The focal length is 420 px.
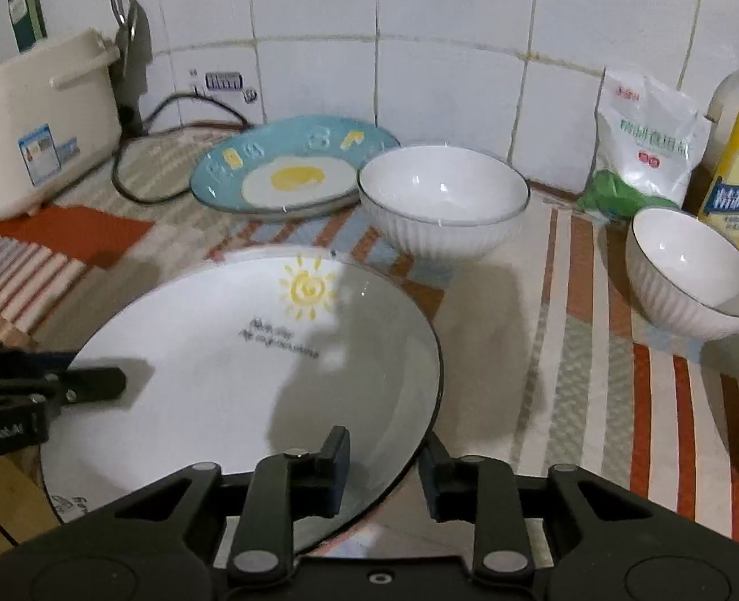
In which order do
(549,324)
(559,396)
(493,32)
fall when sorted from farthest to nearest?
(493,32), (549,324), (559,396)

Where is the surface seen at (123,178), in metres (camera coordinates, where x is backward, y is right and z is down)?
(-0.444, -0.302, -0.157)

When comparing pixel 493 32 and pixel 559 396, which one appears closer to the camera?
pixel 559 396

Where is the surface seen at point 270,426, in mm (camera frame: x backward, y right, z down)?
(-191, -48, 59)

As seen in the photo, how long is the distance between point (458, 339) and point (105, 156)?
544 mm

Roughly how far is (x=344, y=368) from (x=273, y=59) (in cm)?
41.1

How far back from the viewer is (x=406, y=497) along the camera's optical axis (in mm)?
188

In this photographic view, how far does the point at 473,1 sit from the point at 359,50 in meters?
0.134

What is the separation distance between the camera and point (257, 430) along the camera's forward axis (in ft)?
0.624

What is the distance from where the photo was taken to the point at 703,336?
0.219 metres

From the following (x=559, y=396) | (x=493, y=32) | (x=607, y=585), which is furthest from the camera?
(x=493, y=32)

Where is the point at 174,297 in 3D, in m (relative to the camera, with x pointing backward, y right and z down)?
(-0.230, -0.115, -0.004)

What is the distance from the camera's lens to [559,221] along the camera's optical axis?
1.165ft

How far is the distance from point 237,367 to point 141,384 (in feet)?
0.183

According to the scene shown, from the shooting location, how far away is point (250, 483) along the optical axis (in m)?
0.080

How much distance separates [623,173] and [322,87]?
333 millimetres

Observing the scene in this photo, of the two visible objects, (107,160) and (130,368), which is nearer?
(130,368)

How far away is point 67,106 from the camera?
15.42 inches

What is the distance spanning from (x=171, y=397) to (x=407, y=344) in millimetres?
128

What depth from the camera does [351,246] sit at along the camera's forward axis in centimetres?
32.8

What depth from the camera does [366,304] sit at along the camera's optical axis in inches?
8.42

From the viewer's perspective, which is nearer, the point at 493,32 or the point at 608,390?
the point at 608,390

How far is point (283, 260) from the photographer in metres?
0.244
